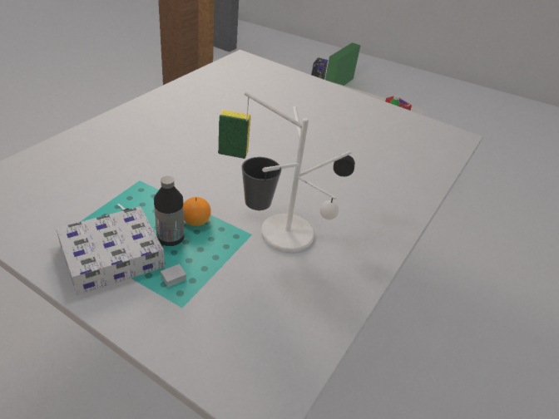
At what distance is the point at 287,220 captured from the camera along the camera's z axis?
3.894ft

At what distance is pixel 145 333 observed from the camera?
950 mm

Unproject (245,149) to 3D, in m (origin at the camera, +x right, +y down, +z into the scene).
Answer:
(-0.077, -0.137, 1.080)

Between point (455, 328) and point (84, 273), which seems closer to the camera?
point (84, 273)

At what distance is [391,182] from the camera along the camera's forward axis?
1444mm

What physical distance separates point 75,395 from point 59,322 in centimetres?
33.6

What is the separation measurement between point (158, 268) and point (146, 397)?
83.9cm

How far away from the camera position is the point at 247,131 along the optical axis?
1.052m

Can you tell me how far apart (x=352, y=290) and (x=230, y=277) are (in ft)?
0.919

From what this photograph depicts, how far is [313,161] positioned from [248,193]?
553 millimetres

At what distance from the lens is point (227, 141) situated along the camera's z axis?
3.530 ft

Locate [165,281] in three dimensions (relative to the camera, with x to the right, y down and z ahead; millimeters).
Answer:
(-250, 158, 1043)

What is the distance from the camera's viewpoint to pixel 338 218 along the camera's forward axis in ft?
4.233

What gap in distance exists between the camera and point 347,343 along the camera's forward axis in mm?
986

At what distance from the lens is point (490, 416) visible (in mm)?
1789

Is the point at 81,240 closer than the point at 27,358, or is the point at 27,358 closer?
the point at 81,240

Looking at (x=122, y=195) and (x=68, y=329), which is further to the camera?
(x=68, y=329)
